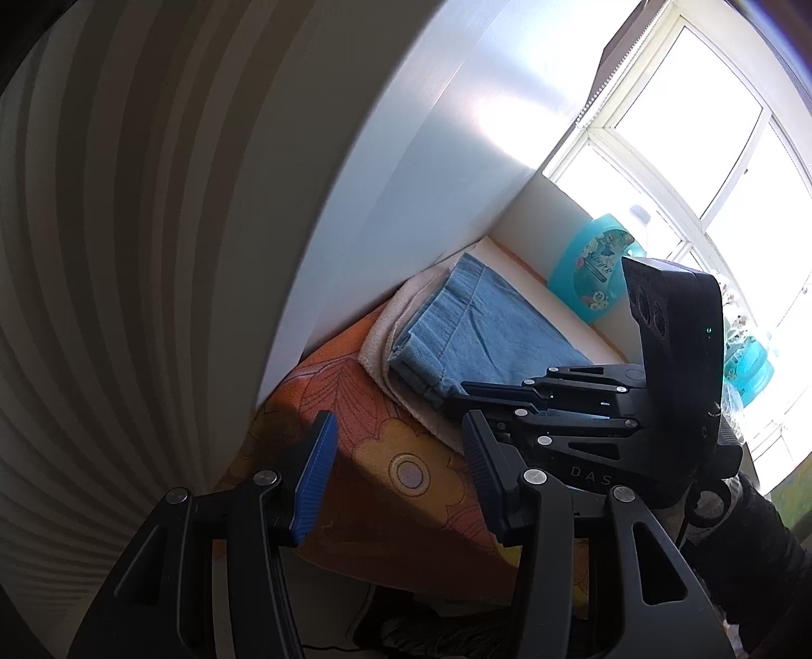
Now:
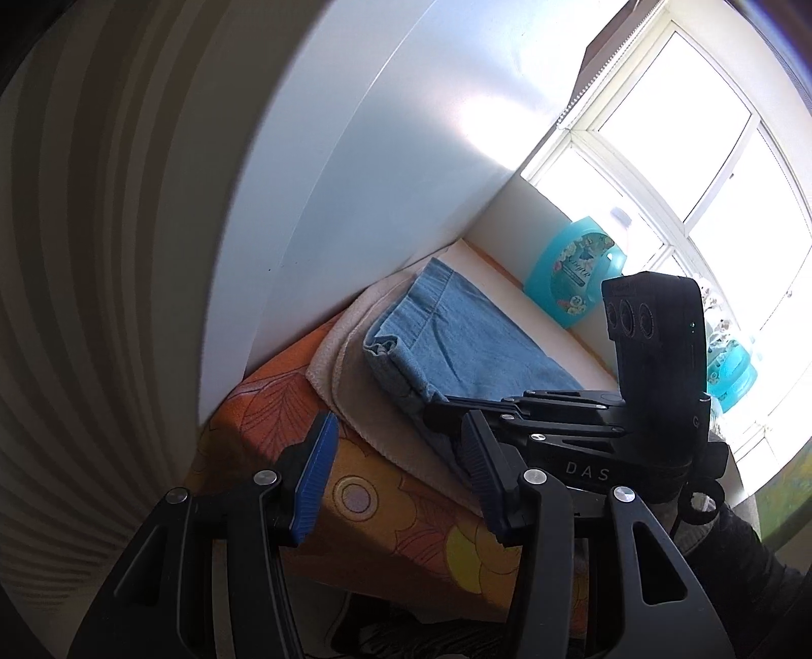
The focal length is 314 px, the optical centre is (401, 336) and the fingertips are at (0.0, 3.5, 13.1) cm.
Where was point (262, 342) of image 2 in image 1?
[318, 327]
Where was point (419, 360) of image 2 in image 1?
[455, 348]
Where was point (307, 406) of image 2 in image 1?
[361, 389]
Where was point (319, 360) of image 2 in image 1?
[370, 345]
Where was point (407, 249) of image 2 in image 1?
[439, 247]
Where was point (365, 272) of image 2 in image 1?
[403, 269]
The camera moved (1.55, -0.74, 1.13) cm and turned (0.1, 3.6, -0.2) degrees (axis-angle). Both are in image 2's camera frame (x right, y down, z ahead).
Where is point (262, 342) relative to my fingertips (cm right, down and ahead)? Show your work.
In image 1: (318, 327)
Lens distortion: too large to triangulate
Depth ≈ 14.2 cm
Right of the camera ≈ -6.7 cm
Down from the camera ≈ 0.3 cm
Offset = (right, down, depth) - fingertips = (-6.7, 0.3, 14.2) - (0.0, 3.5, 13.1) = (-6.7, -3.2, 1.1) cm
Between the fingers? no
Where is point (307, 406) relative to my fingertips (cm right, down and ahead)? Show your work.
In image 1: (361, 389)
Lens distortion: too large to triangulate
Depth ≈ 14.8 cm
Right of the camera ≈ -4.6 cm
Down from the camera ≈ 3.5 cm
Offset = (right, down, depth) - fingertips = (-4.6, 3.5, 14.8) - (0.0, 3.5, 13.1) = (-4.6, 0.0, 1.7) cm
Between the fingers? no
